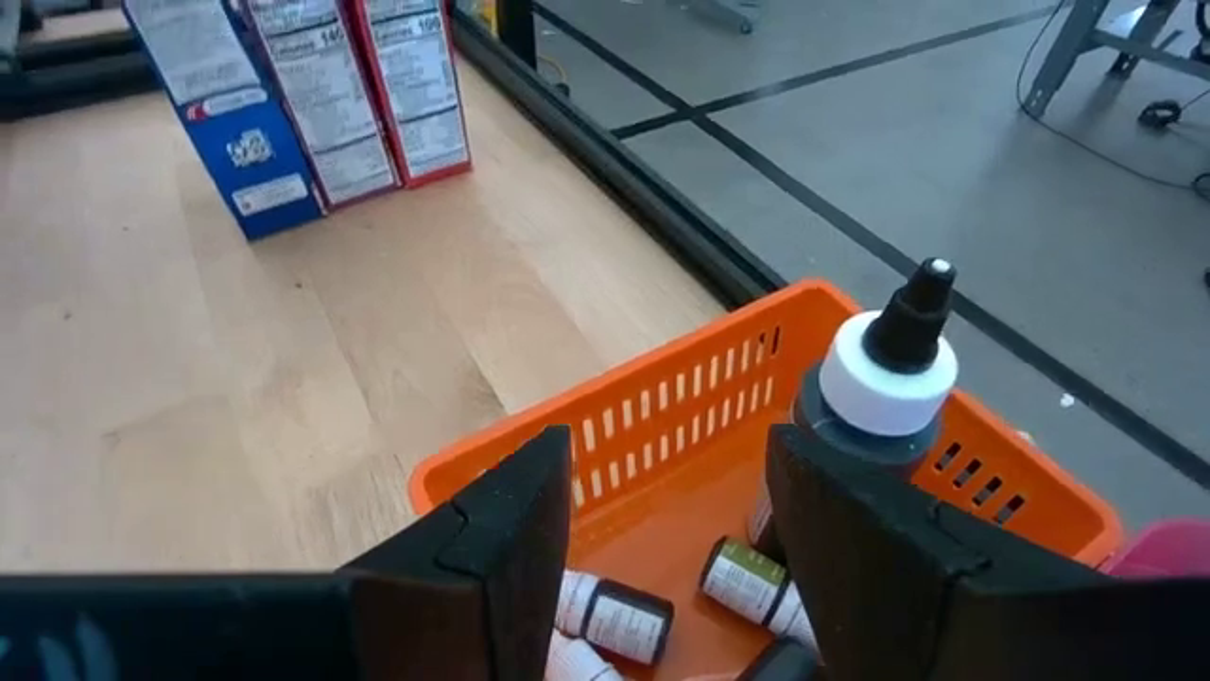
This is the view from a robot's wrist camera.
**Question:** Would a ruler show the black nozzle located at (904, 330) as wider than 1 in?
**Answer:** No

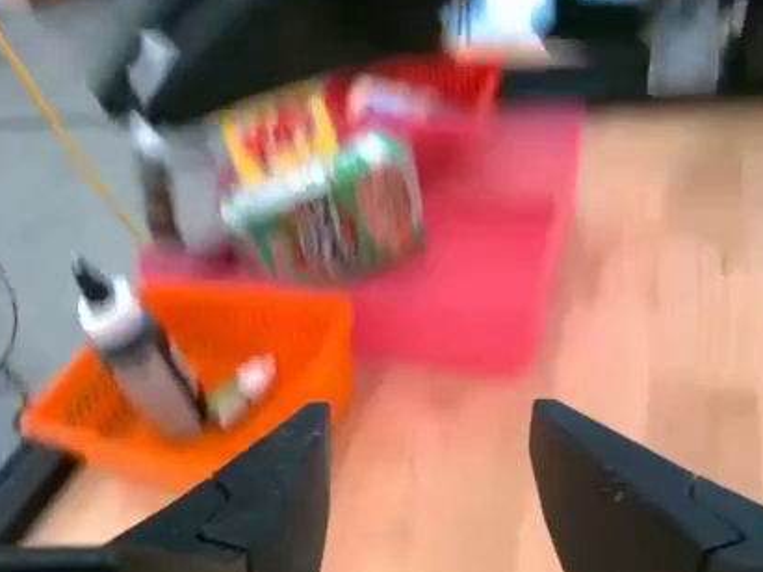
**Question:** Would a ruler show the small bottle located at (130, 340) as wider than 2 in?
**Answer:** No

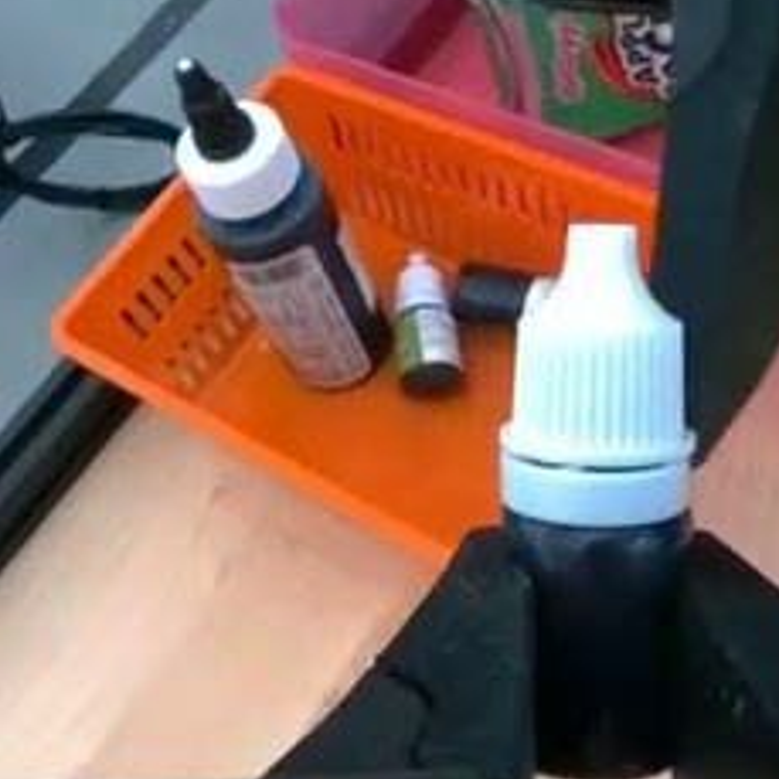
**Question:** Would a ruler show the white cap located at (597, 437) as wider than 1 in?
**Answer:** No

